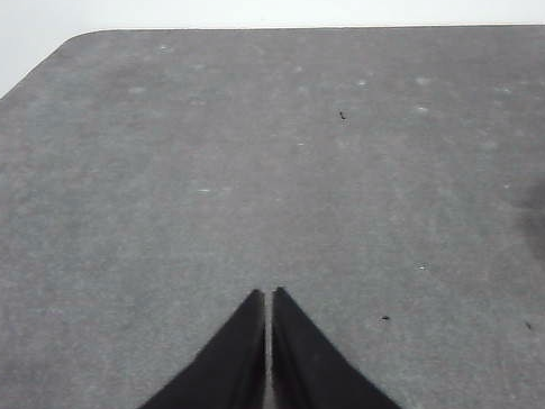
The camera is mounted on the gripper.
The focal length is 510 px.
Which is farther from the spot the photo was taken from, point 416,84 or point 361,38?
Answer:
Point 361,38
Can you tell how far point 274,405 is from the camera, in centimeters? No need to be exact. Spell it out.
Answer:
Twenty-three centimetres
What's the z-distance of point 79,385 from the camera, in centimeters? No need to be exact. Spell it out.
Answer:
Twenty-four centimetres
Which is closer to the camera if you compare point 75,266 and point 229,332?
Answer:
Point 229,332
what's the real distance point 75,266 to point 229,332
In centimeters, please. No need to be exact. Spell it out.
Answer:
Twenty-three centimetres
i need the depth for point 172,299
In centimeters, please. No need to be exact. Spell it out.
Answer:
Twenty-eight centimetres
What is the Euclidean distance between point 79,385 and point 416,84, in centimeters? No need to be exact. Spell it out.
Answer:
Forty-two centimetres
